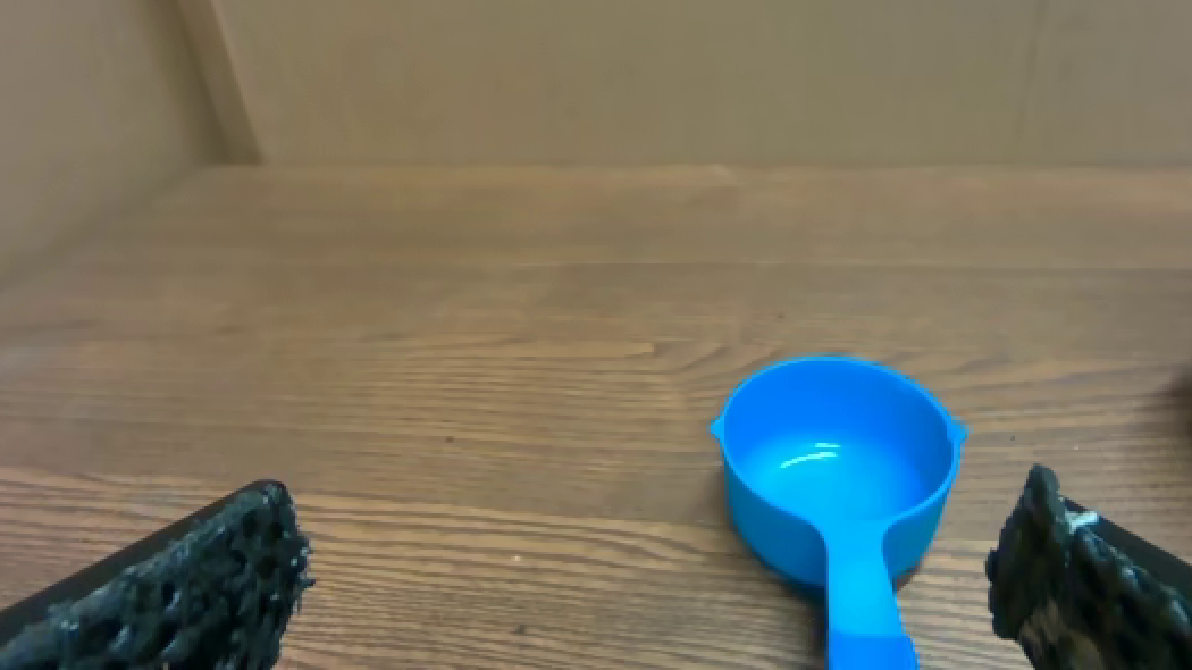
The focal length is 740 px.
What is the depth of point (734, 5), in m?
0.55
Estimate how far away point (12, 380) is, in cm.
41.5
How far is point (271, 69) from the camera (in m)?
0.63
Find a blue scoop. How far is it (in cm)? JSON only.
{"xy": [838, 441], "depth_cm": 31.4}
